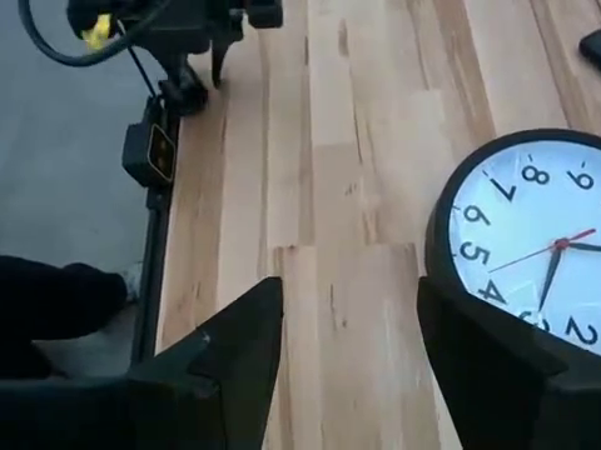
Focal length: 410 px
Query: If the clock were pushed sideways toward the image's nearest edge, would it go right or left?
Result: right
Query: If grasping right here misses the clock, should the retry be further to the left or right in the camera view?
Result: right
